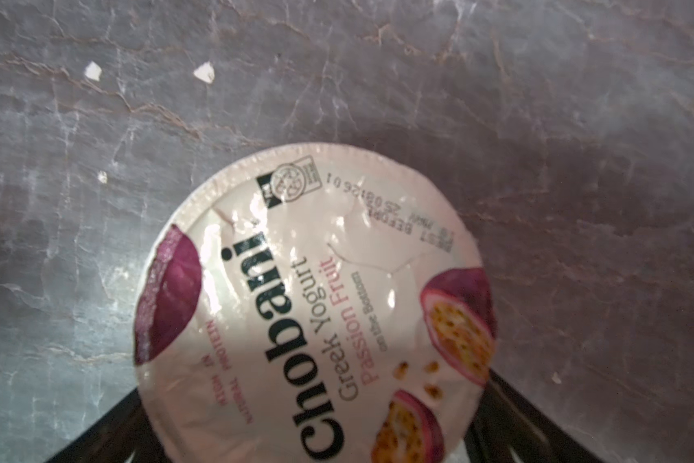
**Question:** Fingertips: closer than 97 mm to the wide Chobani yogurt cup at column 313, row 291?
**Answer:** yes

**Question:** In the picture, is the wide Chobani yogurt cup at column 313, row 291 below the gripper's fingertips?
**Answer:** no

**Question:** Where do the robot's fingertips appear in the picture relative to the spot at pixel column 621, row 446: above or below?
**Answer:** above

